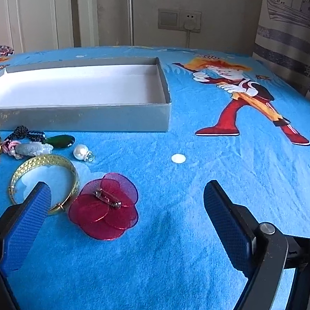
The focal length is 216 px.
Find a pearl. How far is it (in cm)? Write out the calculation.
Pixel: (80, 151)
Edges: (75, 146), (90, 161)
Span in the image = sqrt((90 - 75)**2 + (161 - 146)**2) = 21 px
Physical span ~ 1.9 cm
Distance = focal length * physical span / span in the image = 216 * 1.9 / 21 = 19.5 cm
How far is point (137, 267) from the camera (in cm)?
10.5
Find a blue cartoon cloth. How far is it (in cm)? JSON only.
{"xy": [248, 177], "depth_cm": 15.8}
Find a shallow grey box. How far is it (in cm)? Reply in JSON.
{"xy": [63, 115], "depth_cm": 21.0}
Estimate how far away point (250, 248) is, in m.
0.06
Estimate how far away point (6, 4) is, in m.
0.88
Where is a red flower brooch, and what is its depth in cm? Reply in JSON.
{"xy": [105, 205], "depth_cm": 12.2}
